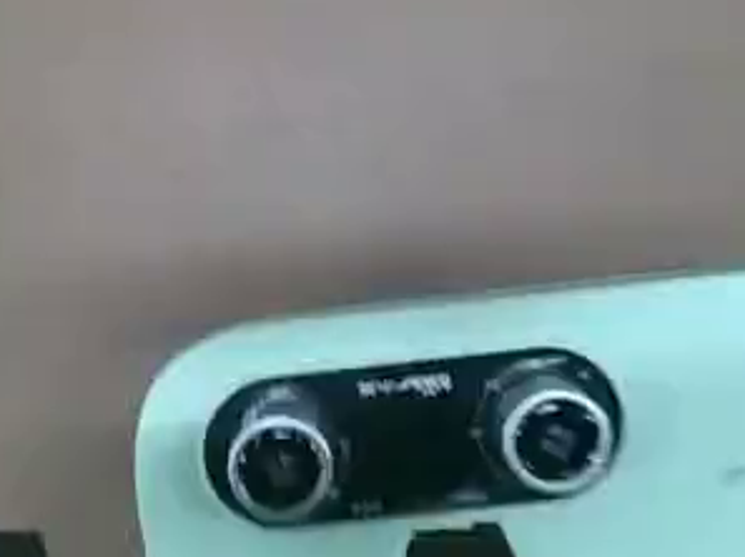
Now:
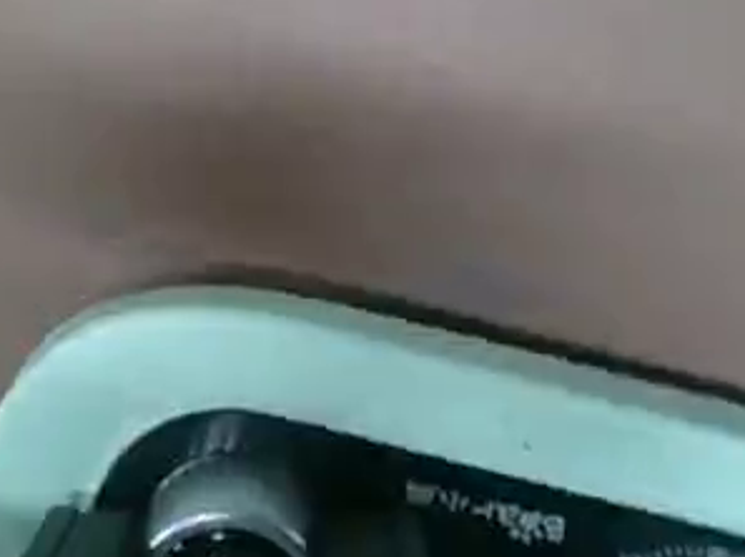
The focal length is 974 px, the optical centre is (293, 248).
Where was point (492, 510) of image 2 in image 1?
[408, 383]
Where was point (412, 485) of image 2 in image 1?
[361, 385]
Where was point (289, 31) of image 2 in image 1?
[228, 184]
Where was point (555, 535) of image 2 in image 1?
[447, 385]
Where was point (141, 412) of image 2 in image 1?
[215, 400]
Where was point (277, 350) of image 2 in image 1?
[270, 342]
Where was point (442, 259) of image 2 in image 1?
[361, 275]
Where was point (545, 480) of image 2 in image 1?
[430, 357]
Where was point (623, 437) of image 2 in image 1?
[459, 320]
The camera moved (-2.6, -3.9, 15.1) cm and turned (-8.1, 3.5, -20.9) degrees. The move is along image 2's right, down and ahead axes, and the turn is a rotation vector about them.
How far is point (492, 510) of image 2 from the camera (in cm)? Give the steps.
In image 1: (408, 383)
Lens distortion: small
Corrected for the turn = (408, 383) rotated by (8.1, -3.5, 20.9) degrees = (318, 268)
Disparity in y = 268 - 510 = -242 px
Pixels from centre = 268 - 248 = 20 px
Depth = (focal length * move down - pixels from centre * move ahead) / disparity = (974 * (-3.9) - 20 * 15.1) / (-242) = (-3798.6 - 302) / (-242) = -4100.6 / (-242) = 16.9 cm
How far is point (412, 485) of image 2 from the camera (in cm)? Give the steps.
In image 1: (361, 385)
Lens distortion: small
Corrected for the turn = (361, 385) rotated by (8.1, -3.5, 20.9) degrees = (274, 254)
Disparity in y = 254 - 485 = -231 px
Pixels from centre = 254 - 248 = 6 px
Depth = (focal length * move down - pixels from centre * move ahead) / disparity = (974 * (-3.9) - 6 * 15.1) / (-231) = (-3798.6 - 90.6) / (-231) = -3889.2 / (-231) = 16.8 cm
